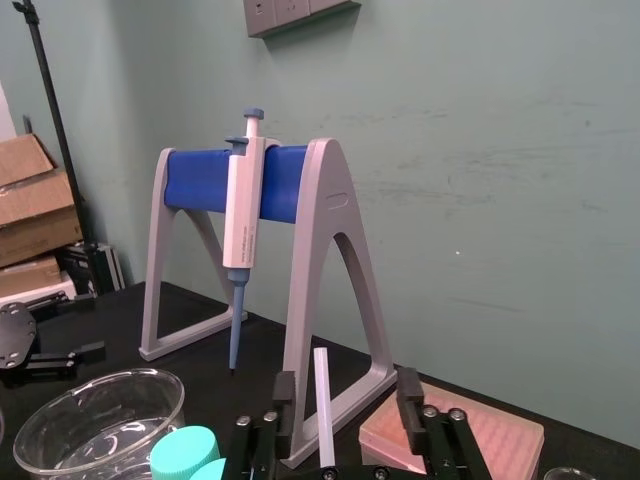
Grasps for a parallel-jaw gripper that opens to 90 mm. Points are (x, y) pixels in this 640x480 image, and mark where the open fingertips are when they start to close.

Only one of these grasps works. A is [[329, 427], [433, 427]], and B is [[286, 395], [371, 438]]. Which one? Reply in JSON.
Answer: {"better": "B", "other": "finger_hits_object"}

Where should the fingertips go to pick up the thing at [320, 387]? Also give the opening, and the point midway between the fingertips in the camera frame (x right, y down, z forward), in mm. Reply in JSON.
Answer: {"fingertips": [[295, 420], [353, 415]], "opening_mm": 29, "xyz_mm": [0, 86, 197]}

